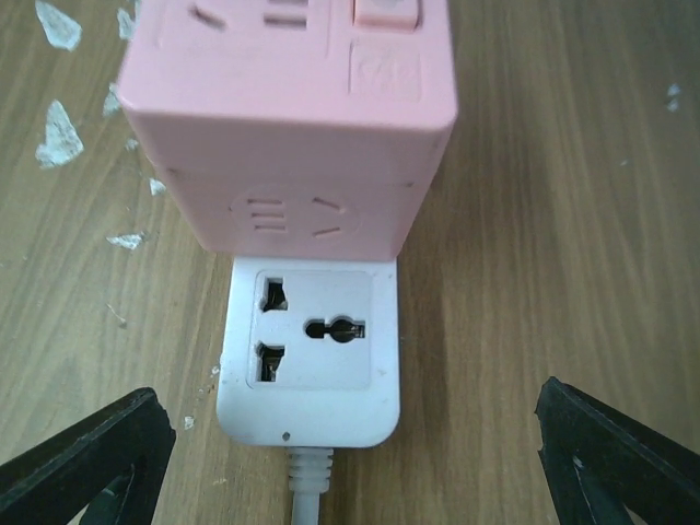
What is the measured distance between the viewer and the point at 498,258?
0.535 feet

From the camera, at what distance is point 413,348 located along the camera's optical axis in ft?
0.49

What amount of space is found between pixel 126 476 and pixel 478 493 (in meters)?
0.10

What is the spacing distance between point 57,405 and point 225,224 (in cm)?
9.3

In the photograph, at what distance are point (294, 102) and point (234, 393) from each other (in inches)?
3.00

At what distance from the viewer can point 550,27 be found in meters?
0.21

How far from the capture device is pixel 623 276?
16.2 centimetres

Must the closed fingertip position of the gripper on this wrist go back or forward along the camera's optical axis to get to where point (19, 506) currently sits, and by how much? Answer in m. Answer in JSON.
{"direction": "back", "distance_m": 0.042}

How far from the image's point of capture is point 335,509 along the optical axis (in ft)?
0.43

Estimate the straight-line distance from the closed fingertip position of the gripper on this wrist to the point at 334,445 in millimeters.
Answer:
19

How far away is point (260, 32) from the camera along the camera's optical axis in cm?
7.7

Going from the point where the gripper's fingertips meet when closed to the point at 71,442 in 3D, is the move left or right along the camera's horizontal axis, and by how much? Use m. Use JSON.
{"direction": "left", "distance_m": 0.044}

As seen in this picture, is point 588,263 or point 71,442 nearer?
point 71,442

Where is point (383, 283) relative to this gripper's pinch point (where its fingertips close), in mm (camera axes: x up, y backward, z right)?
(27, -29, 9)

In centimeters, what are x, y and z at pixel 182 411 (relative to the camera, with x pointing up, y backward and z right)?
(-4.8, -13.9, -5.5)

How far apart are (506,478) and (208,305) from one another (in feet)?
0.38

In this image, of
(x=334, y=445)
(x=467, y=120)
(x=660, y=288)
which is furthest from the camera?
(x=467, y=120)

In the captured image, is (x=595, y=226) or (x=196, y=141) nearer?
(x=196, y=141)

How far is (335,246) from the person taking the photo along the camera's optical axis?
11.6cm

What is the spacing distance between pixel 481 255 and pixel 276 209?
94 mm

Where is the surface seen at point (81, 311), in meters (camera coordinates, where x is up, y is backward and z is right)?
(-0.017, -0.150, -0.096)

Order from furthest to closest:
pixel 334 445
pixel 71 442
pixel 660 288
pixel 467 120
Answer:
pixel 467 120 → pixel 660 288 → pixel 334 445 → pixel 71 442

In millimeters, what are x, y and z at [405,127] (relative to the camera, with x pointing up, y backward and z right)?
(23, -73, 9)

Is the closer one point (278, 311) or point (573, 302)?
point (278, 311)

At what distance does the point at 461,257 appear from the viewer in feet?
0.53

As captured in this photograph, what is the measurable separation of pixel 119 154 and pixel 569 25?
0.22 metres

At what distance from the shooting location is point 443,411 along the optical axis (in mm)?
142
